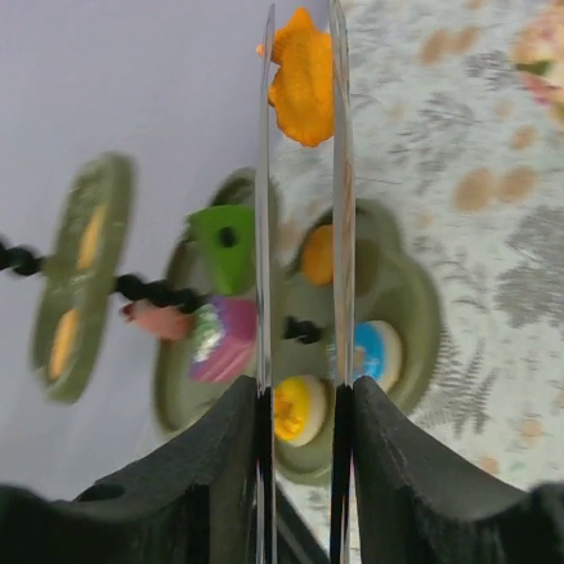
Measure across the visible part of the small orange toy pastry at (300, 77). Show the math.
Actual size ≈ 1.9 cm
Endpoints: (273, 77), (332, 77)
Size in the image = 332 − 273 = 59 px
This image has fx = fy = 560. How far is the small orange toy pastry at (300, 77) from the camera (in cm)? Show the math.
Distance from the camera = focal length × actual size ÷ size in the image = 560 × 1.9 ÷ 59 = 18.0 cm
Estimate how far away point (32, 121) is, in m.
0.66
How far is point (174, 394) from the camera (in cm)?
50.6
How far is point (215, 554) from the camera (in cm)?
7.1
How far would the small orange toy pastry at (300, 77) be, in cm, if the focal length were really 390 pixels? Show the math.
Distance from the camera = focal length × actual size ÷ size in the image = 390 × 1.9 ÷ 59 = 12.6 cm
